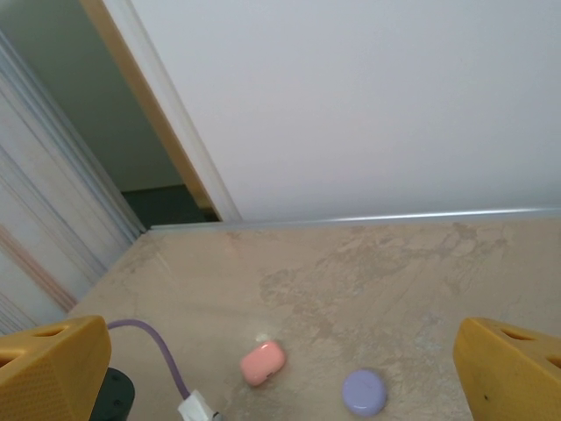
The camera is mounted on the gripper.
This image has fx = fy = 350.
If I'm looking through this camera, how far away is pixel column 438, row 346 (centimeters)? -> About 41.3 centimeters
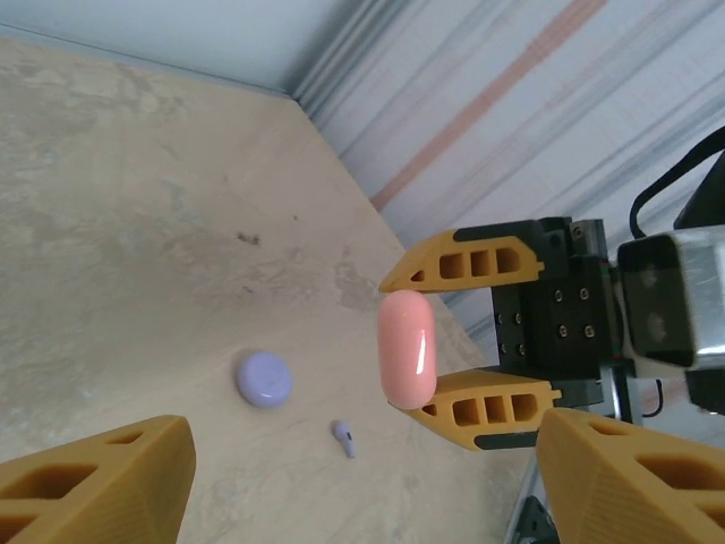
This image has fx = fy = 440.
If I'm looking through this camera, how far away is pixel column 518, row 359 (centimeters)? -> About 22.8 centimeters
